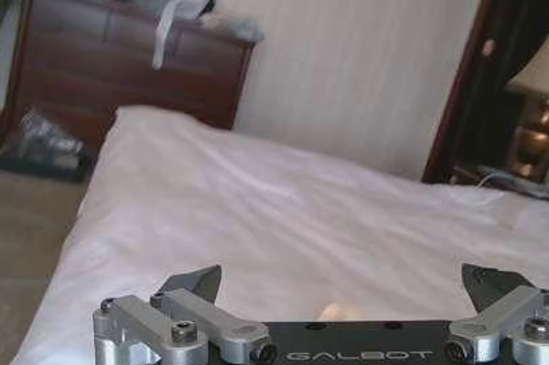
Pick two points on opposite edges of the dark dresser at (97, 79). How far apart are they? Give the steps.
Actual span ≈ 114.9 cm
Edges: (12, 64), (237, 105)
Apparent span = √((237 - 12)² + (105 - 64)²) = 229 px
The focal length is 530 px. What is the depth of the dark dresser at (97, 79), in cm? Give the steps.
Distance = focal length · actual span / apparent span = 530 · 114.9 / 229 = 265.9 cm
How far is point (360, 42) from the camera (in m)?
3.632
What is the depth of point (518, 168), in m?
2.679
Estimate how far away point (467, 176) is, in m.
2.565
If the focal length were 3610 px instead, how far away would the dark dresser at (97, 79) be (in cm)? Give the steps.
Distance = focal length · actual span / apparent span = 3610 · 114.9 / 229 = 1811.3 cm
